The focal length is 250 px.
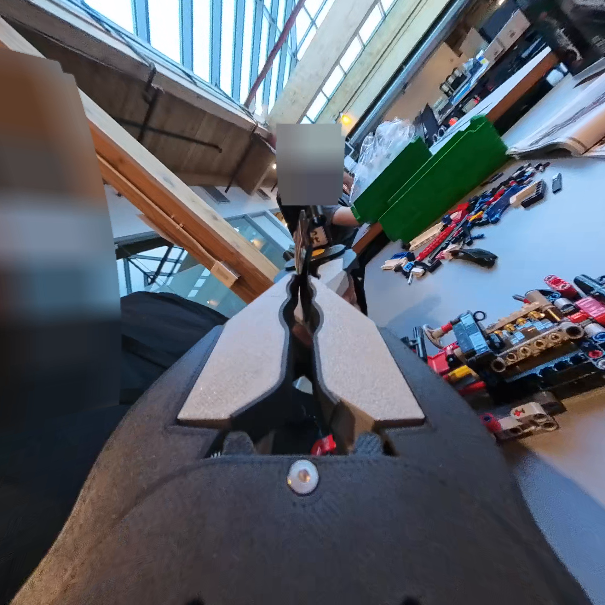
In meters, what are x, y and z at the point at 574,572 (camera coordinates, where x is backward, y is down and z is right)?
(-0.107, 0.114, 0.115)

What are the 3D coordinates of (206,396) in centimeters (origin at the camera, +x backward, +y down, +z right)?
(-7.0, 2.6, -2.6)

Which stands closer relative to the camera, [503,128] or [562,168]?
[562,168]

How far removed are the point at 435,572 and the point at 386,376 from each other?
0.042m

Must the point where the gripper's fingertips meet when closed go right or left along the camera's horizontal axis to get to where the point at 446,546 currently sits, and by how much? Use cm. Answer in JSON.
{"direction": "right", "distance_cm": 2.4}

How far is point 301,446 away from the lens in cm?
27.8

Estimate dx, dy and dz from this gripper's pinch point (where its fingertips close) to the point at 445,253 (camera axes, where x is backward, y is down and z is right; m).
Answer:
(-0.253, -0.064, 0.229)

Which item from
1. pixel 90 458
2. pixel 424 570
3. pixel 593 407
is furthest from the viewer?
pixel 90 458

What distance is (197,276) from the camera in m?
3.200

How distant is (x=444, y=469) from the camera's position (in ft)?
0.179

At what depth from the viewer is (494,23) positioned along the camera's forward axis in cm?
452.6

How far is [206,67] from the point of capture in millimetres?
4277

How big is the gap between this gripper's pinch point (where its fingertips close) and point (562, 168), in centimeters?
43.1

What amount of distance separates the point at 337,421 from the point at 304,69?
6.196 m

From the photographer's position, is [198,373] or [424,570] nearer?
[424,570]

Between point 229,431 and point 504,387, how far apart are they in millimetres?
182

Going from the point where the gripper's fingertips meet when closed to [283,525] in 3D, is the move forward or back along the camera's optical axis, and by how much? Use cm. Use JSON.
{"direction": "back", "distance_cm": 10.9}

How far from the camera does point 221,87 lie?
462.0 centimetres

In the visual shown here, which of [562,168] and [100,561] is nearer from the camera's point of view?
[100,561]

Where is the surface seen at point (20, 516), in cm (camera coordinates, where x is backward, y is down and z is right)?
(-16.7, 14.1, -18.6)

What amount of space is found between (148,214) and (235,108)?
4116mm

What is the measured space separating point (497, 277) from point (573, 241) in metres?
0.066

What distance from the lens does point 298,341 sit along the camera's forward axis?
0.354m

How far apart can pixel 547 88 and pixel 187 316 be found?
3.498ft

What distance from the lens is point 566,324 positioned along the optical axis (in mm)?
146

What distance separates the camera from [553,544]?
0.117m

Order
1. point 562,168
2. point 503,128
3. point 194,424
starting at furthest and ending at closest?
point 503,128
point 562,168
point 194,424
